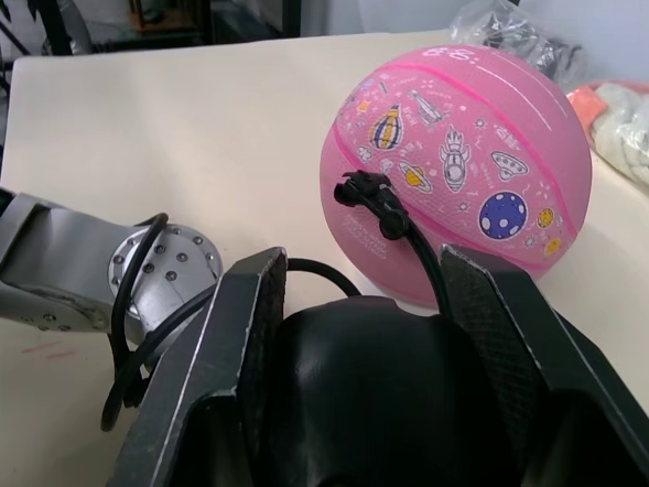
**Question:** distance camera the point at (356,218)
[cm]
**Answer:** ~24.6 centimetres

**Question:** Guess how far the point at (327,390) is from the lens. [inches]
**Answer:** ~2.7 inches

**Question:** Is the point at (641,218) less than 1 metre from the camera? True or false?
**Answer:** true

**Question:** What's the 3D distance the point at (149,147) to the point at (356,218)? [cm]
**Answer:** ~30.6 centimetres

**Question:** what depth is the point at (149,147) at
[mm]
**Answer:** ~455 millimetres

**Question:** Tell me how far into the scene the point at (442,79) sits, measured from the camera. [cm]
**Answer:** ~22.7 centimetres

